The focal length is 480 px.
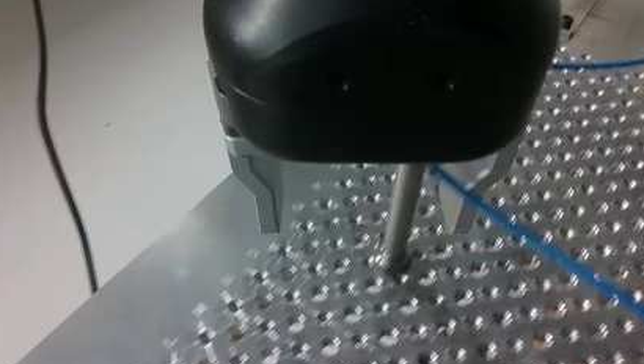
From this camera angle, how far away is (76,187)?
0.294m

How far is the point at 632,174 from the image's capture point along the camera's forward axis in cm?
29.2

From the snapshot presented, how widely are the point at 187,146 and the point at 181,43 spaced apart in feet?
0.429

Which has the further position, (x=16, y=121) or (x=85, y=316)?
(x=16, y=121)

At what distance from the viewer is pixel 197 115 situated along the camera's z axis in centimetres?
33.8

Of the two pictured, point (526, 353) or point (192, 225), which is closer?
point (526, 353)

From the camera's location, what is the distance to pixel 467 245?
26.0 cm

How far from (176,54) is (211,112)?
0.085 meters

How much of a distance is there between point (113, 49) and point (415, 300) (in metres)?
0.320

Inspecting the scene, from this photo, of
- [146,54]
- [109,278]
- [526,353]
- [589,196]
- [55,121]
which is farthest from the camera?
[146,54]

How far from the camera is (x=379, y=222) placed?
273 mm

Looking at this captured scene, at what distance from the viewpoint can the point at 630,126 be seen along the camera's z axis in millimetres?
322

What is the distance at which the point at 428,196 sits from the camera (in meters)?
0.281

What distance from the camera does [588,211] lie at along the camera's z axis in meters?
0.273

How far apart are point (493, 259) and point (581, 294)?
4.5cm

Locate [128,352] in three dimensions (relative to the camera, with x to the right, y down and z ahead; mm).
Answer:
(-90, 79, 220)

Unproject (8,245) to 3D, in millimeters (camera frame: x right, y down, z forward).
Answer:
(-174, 36, 268)

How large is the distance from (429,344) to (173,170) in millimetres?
185

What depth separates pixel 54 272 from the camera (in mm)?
256

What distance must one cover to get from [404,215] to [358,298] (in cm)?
5.2

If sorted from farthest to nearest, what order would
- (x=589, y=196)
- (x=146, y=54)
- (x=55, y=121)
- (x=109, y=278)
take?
(x=146, y=54) > (x=55, y=121) > (x=589, y=196) > (x=109, y=278)

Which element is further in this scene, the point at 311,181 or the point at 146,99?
the point at 146,99

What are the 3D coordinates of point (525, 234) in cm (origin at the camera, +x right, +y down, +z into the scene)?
(11.2, 2.9, 26.2)
